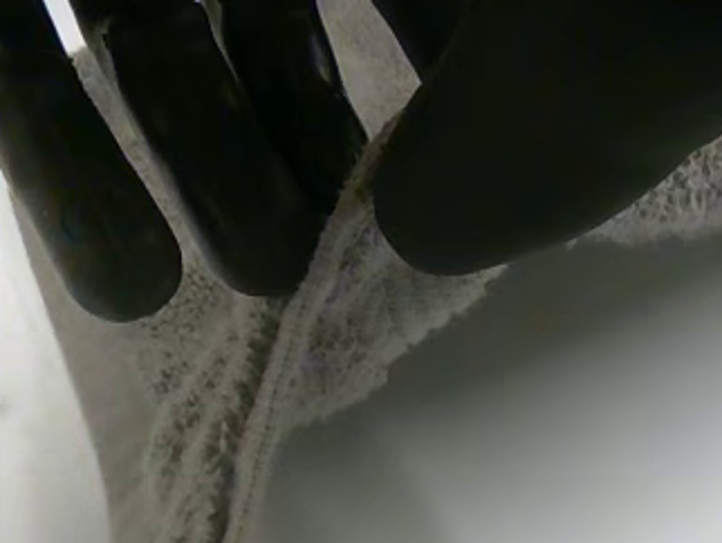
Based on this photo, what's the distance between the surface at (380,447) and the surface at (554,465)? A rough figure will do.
5 centimeters
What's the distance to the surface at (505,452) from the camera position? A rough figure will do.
24 centimeters
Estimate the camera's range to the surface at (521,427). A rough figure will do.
24 centimeters
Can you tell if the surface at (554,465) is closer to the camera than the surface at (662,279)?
yes
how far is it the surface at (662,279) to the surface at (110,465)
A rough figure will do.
18 centimeters
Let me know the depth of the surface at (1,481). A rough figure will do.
26 centimeters
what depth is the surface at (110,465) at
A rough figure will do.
26 centimeters
